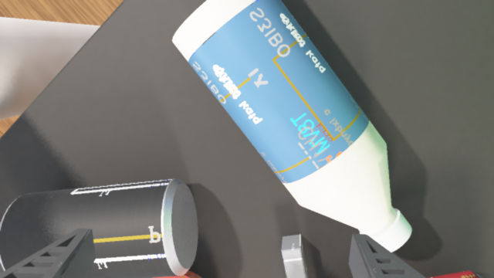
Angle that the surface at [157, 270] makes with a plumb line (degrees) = 57°
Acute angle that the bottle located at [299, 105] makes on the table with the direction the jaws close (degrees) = 51°
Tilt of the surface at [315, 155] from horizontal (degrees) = 3°
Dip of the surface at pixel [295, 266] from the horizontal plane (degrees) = 0°
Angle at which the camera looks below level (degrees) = 75°
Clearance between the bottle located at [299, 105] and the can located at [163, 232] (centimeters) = 5.9 centimeters
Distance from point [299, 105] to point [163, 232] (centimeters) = 11.4 centimeters
